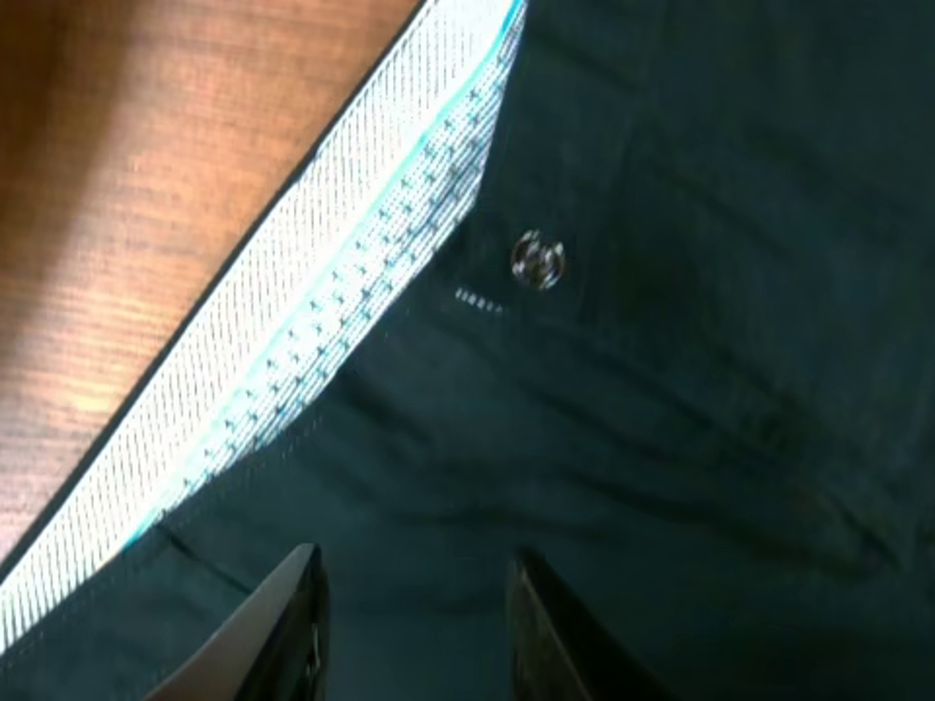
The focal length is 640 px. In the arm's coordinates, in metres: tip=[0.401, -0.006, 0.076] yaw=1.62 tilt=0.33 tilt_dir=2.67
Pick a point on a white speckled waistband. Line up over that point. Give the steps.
White speckled waistband: pixel (326, 332)
Where the gripper would land: (366, 416)
Gap right in the picture: about -0.012 m
Gap up in the picture: about 0.025 m
Picture right, in the arm's axes = (cos(yaw), sin(yaw)) = (cos(1.62), sin(1.62)) = (-0.049, 0.999)
Picture up, in the arm's axes = (-sin(yaw), cos(yaw)) = (-0.999, -0.049)
Move = gap right * picture right + gap up * picture up = -0.012 * (-0.049, 0.999) + 0.025 * (-0.999, -0.049) = (-0.024, -0.013) m
Target = tip + move = (0.401, -0.006) + (-0.024, -0.013) = (0.377, -0.019) m
Length of the move = sqrt((-0.024)^2 + (-0.013)^2) = 0.027 m
Already lined up (within 0.02 m)? 0.027 >= 0.02, so no
